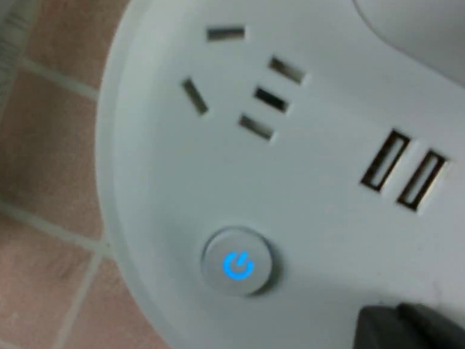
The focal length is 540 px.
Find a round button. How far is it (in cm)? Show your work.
Pixel: (236, 264)
Opposite edges: (202, 261), (272, 261)
Size in pixels = 272 − 202 = 70 px
Physical size ≈ 1.5 cm
Distance from the camera = focal length × physical size ÷ size in pixels = 540 × 1.5 ÷ 70 = 11.6 cm
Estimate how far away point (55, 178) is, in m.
0.152
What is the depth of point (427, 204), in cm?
11.5
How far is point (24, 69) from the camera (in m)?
0.146
